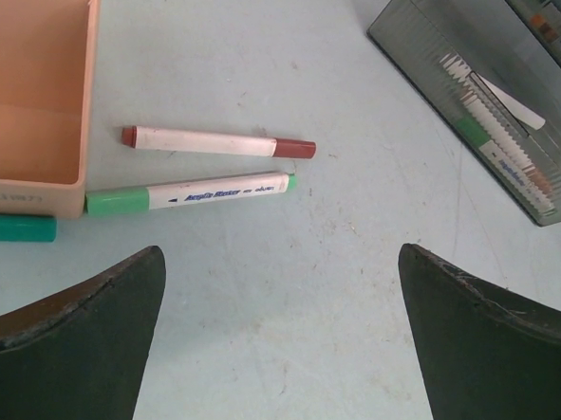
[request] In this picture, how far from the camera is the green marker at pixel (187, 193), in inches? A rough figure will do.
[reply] 9
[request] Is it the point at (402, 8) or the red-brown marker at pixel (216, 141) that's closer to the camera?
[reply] red-brown marker at pixel (216, 141)
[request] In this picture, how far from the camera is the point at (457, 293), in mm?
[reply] 99
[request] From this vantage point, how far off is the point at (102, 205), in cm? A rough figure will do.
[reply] 21
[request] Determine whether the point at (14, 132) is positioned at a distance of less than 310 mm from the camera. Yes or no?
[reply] Yes.
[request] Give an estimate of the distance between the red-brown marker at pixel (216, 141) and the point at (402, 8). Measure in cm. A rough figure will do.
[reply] 19
